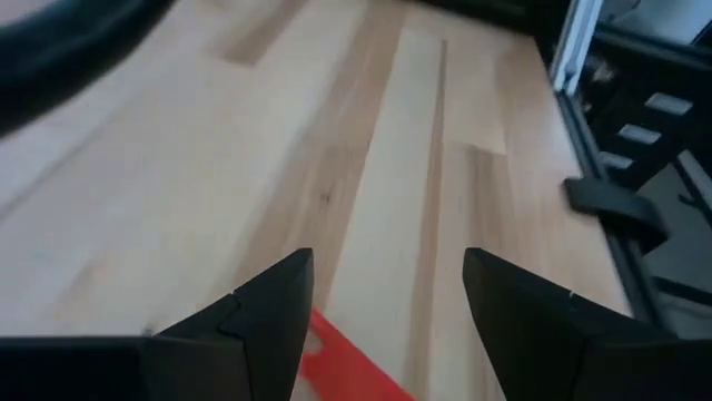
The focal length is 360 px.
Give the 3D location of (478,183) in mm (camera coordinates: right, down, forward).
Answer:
(69, -12, 208)

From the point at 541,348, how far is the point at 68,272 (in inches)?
5.91

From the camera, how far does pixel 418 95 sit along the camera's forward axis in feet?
0.847

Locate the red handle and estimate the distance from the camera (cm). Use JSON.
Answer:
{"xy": [338, 362], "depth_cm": 12.3}

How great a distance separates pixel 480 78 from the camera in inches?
11.68

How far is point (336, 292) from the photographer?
0.471 feet

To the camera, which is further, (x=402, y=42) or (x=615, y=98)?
(x=615, y=98)

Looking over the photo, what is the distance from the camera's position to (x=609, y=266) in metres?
0.185

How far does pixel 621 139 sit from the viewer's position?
430 millimetres

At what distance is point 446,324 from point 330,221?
0.067 meters

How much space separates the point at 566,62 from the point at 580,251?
0.680 ft

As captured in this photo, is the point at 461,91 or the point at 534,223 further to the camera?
the point at 461,91

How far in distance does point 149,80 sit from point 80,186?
0.085 metres

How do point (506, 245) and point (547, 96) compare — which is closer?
point (506, 245)

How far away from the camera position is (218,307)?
0.224 ft

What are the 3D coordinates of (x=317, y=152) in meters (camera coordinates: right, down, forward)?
(-0.022, -0.028, 0.196)

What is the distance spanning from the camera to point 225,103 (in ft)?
0.680

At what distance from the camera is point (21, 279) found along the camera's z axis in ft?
0.400
